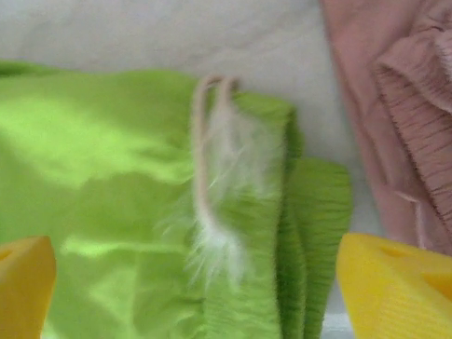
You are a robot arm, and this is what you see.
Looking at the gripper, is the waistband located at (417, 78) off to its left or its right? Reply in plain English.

Right, no doubt.

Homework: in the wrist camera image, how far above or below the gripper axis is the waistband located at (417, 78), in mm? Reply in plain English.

Approximately 2 mm up.

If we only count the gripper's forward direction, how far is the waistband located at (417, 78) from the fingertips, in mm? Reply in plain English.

124 mm more.

